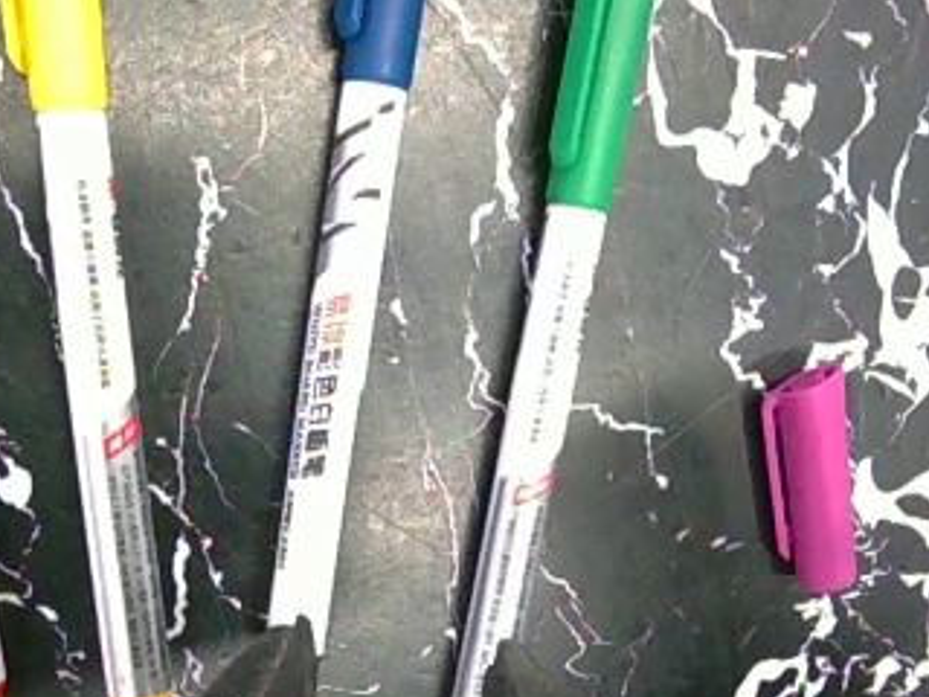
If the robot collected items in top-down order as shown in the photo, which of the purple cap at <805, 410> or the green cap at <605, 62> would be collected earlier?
the green cap
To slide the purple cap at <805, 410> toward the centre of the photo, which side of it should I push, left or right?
right
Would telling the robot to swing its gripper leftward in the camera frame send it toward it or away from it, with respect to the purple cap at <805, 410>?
away from it
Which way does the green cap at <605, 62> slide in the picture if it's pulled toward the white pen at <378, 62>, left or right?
left
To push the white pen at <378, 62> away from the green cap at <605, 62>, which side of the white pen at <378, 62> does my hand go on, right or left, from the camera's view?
right
